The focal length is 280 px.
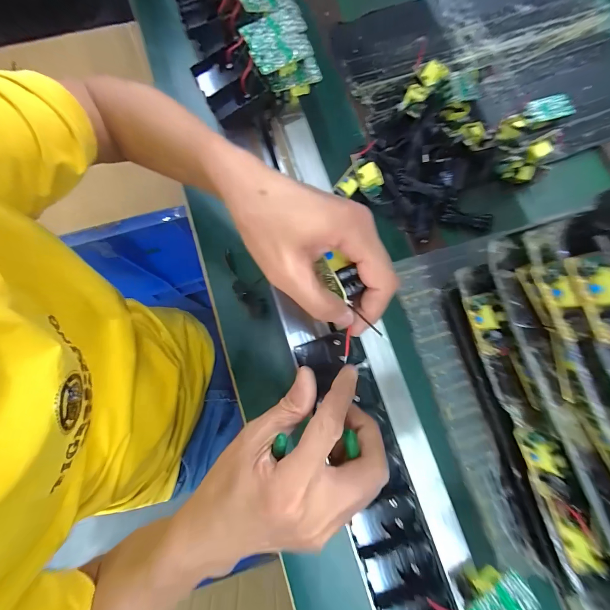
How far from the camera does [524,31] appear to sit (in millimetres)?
483

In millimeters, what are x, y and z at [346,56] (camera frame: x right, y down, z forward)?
(68, -406, 466)

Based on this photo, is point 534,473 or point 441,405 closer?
point 534,473

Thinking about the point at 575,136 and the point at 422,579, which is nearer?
the point at 422,579

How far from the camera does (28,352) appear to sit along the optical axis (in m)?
0.217

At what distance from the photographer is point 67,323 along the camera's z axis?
0.983 feet

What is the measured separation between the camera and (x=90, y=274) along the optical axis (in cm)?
31.5

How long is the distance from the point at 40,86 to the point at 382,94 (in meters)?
0.433

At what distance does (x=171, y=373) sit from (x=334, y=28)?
62.3 centimetres

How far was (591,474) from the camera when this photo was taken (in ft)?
0.777

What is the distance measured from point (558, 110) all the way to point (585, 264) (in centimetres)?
38.6

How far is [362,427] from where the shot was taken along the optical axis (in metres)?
0.208

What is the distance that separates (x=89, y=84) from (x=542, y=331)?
477 mm

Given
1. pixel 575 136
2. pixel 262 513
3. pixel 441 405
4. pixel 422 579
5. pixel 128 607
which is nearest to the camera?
pixel 262 513

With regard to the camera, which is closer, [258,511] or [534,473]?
[258,511]

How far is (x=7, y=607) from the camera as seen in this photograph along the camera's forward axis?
0.661 ft

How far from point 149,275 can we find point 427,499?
634mm

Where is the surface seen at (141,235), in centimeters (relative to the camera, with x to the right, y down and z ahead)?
(-27.1, -11.5, 47.2)

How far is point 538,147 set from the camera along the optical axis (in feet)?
1.346

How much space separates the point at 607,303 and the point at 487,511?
278mm

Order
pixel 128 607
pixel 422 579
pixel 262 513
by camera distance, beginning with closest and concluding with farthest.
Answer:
pixel 262 513 → pixel 128 607 → pixel 422 579

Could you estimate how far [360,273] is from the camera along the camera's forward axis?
0.621 ft

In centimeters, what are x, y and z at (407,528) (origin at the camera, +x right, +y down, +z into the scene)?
(10.4, 22.5, 28.8)
